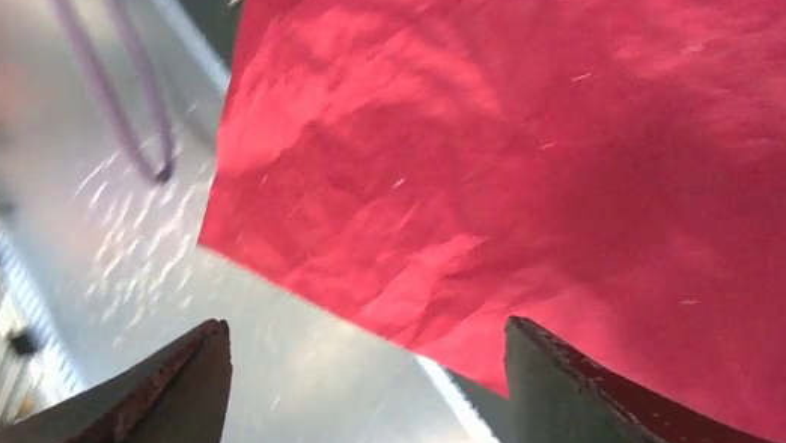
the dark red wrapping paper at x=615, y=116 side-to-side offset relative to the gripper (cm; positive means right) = 10.0
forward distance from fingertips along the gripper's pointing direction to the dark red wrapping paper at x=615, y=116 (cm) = 12.9
